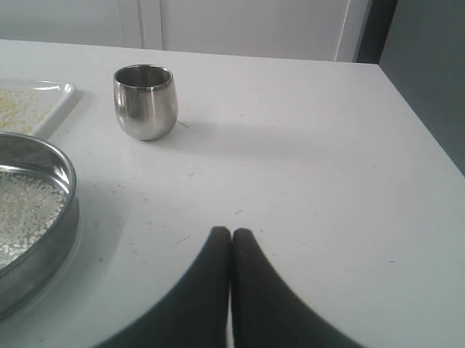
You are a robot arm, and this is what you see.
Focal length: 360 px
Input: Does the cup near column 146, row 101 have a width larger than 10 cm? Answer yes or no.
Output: No.
